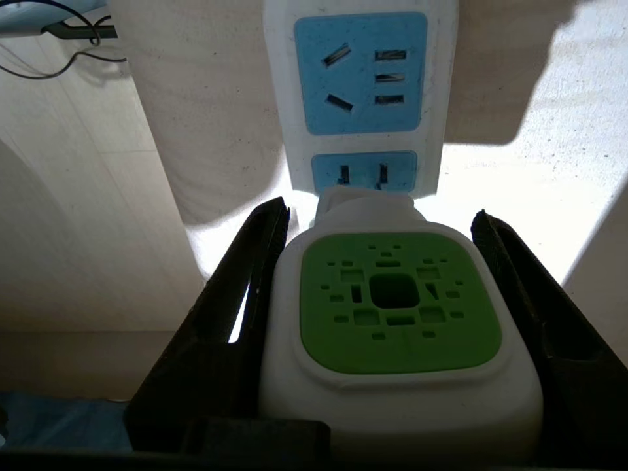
farther from lens, the surface at (x=524, y=33) or the surface at (x=371, y=48) ... The surface at (x=524, y=33)
farther from lens, the white power strip near (x=361, y=72) or the surface at (x=72, y=389) ... The surface at (x=72, y=389)
farther from lens, the surface at (x=222, y=166) or the surface at (x=354, y=26) ... The surface at (x=222, y=166)
farther from lens, the surface at (x=434, y=127) or the surface at (x=320, y=21) ... The surface at (x=434, y=127)
the surface at (x=371, y=48) to the white power strip near (x=361, y=72) dist ... 7 mm
the surface at (x=72, y=389) distance from the surface at (x=320, y=21) ... 2071 mm
